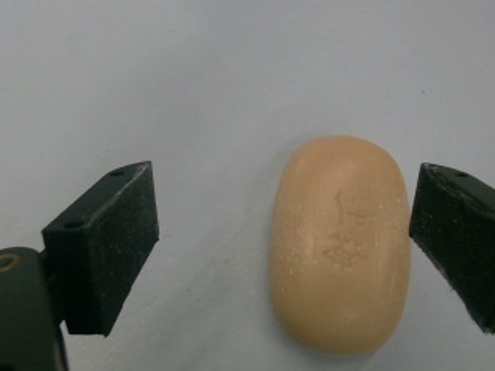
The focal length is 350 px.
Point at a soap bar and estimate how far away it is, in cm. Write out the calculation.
Pixel: (341, 242)
Edges: (339, 137), (339, 352)
Apparent size = 352 − 137 = 215 px
Actual size ≈ 8.8 cm
Depth = focal length × actual size / apparent size = 350 × 8.8 / 215 = 14.3 cm
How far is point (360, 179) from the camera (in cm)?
14.2
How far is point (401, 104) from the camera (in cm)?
18.2
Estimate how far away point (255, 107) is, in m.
0.181
